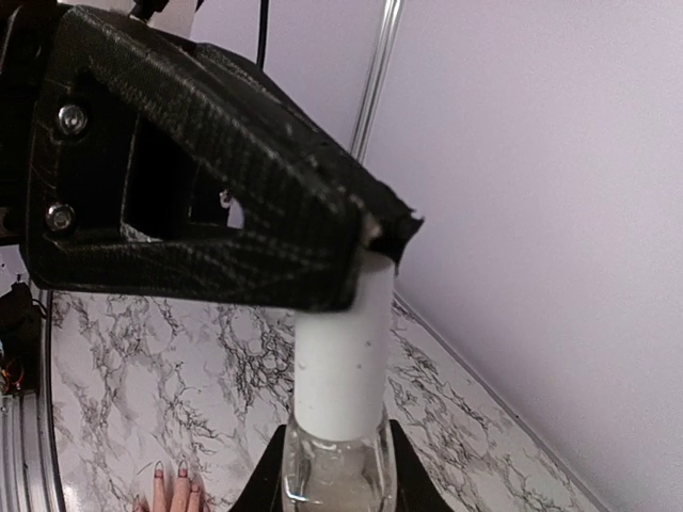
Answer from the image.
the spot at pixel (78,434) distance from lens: 38 cm
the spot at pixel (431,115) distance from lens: 71 cm
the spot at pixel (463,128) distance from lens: 65 cm
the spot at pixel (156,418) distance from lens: 45 cm
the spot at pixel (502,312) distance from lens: 62 cm
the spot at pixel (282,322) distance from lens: 68 cm
